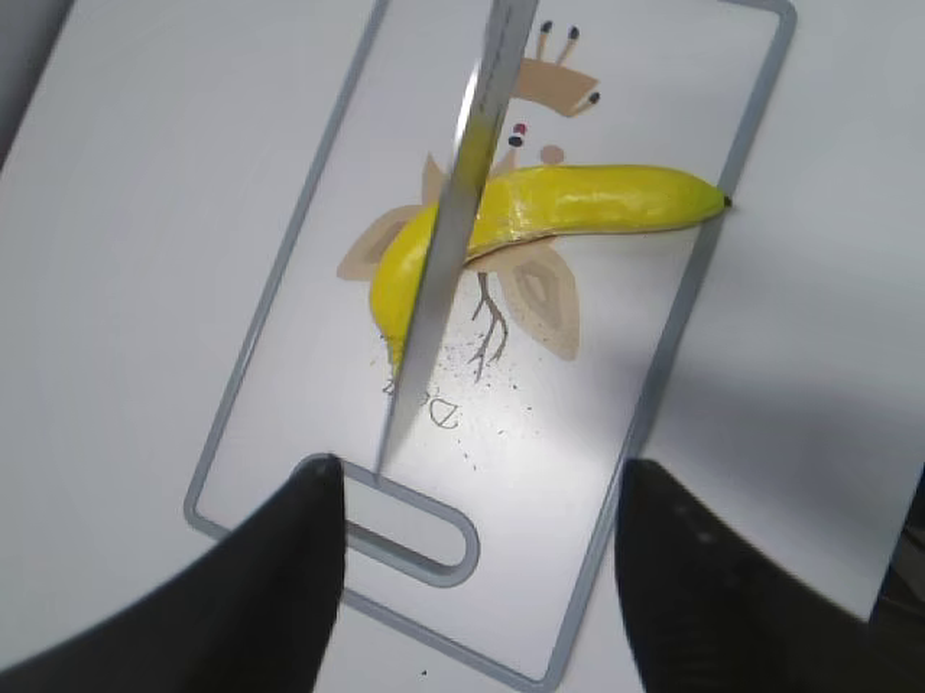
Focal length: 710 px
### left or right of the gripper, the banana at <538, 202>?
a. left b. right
b

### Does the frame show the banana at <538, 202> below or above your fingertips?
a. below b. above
b

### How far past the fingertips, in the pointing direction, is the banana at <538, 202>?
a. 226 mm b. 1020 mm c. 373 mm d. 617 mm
a

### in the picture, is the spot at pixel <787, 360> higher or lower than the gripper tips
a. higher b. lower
a

